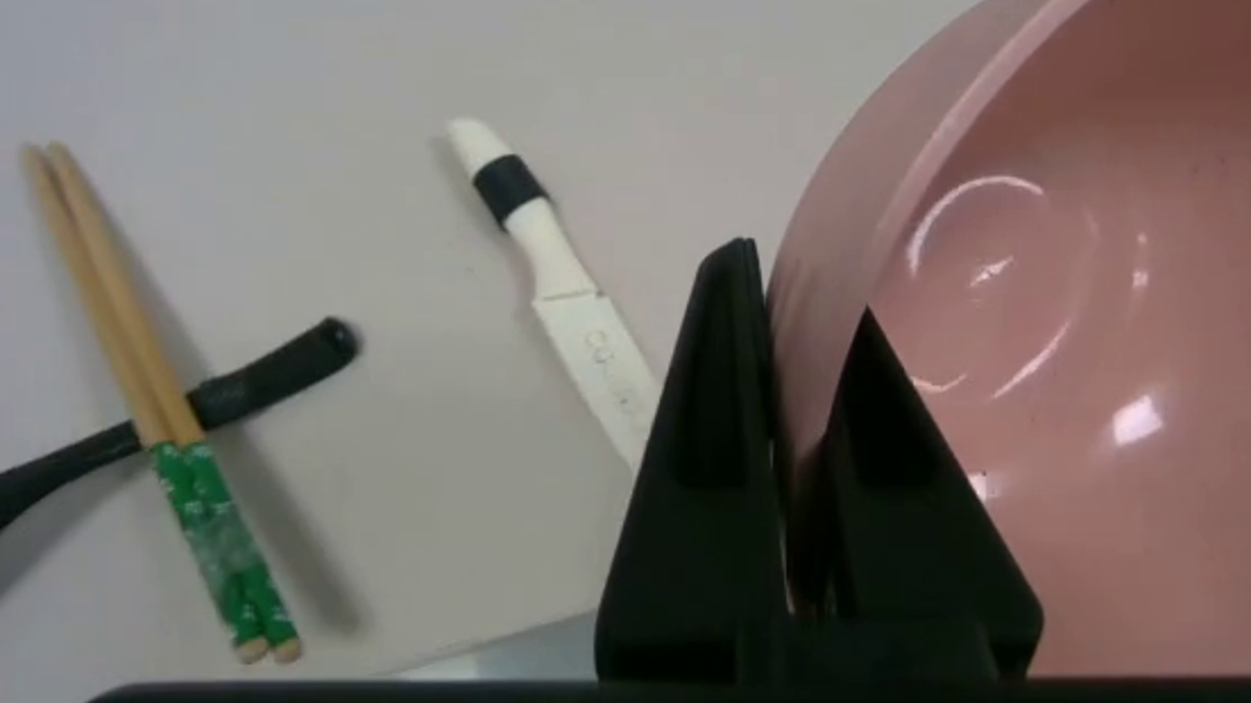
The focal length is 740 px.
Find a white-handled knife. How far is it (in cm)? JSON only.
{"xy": [554, 293], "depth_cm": 28.7}
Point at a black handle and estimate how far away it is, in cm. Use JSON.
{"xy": [284, 368], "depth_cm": 25.9}
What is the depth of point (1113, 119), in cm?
13.8
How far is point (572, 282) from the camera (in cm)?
28.9
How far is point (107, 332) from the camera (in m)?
0.25
